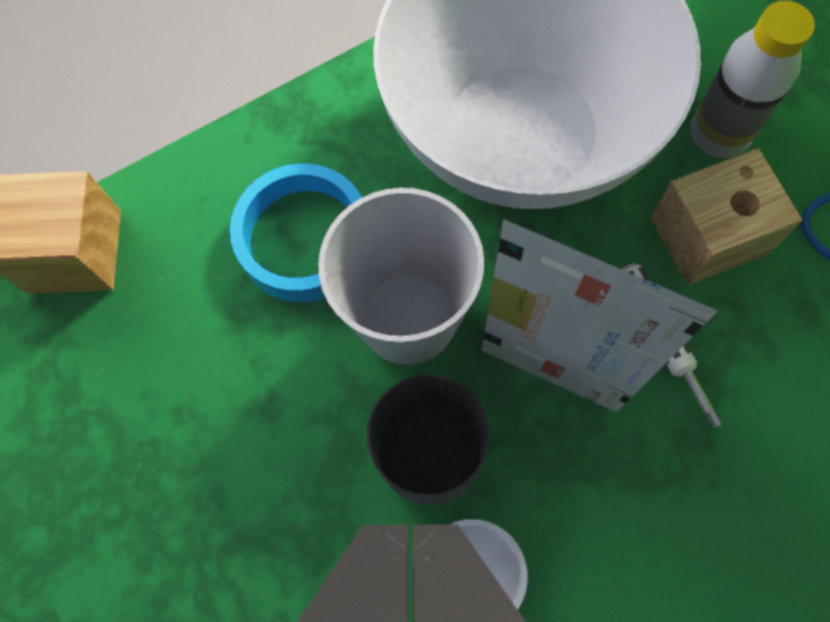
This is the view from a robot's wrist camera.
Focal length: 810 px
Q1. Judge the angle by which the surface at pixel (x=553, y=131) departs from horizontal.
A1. 0°.

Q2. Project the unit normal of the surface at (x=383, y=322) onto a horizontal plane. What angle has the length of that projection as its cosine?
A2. 90°.

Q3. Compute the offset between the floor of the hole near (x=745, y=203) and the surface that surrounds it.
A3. 1.7 cm.

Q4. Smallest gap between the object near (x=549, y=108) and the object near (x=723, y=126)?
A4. 2.3 cm.

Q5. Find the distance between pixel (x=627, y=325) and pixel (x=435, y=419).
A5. 17.0 cm.

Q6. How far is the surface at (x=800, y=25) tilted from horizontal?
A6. 0°.

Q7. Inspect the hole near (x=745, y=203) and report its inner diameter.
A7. 1.8 cm.

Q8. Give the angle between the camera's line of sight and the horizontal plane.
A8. 71°.

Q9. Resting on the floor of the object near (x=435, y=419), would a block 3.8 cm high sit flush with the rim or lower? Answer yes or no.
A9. Yes.

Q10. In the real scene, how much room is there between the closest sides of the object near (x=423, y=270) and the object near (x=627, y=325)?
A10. 0.8 cm.

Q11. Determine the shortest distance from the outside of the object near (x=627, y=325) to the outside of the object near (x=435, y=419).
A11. 4.0 cm.

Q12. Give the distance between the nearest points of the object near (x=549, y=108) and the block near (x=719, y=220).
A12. 2.1 cm.

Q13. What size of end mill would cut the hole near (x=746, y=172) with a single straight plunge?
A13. 0.9 cm.

